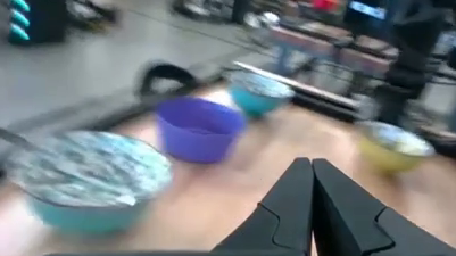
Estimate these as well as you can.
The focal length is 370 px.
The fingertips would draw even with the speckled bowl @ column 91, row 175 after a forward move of 21.7 cm.
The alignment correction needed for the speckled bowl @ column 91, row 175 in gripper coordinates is 19.6 cm left and 12.1 cm down.
